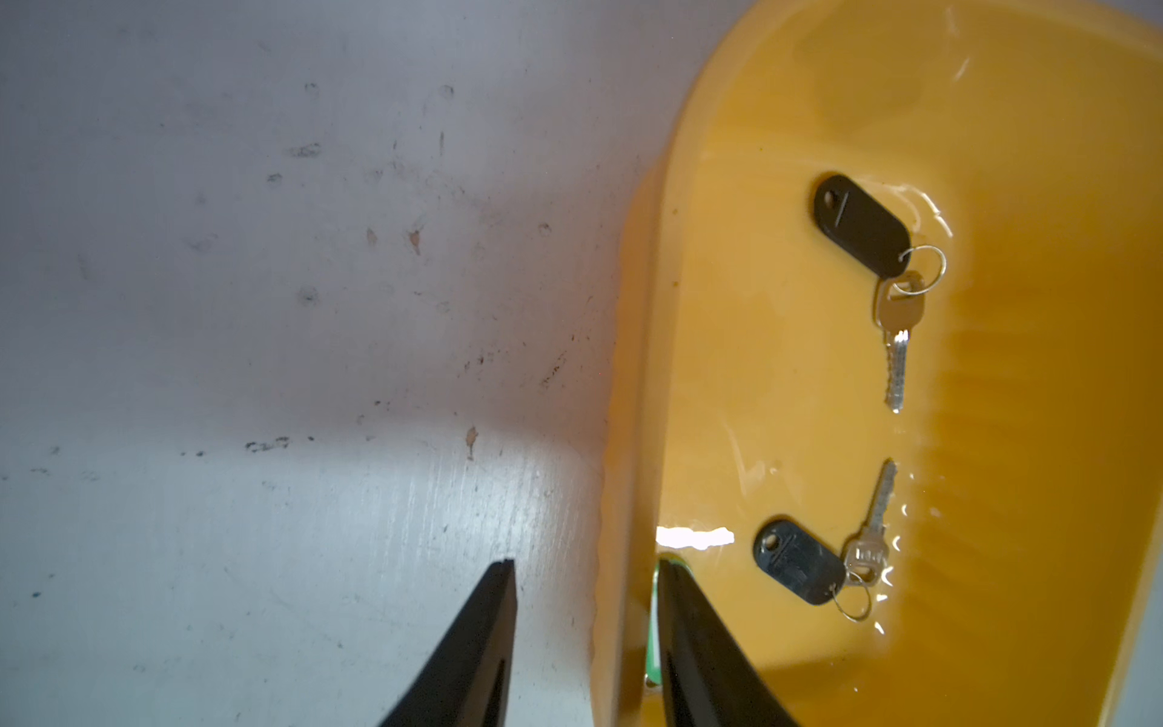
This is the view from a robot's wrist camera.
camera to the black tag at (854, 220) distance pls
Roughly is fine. 14 cm
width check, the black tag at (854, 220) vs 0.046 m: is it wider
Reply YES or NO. NO
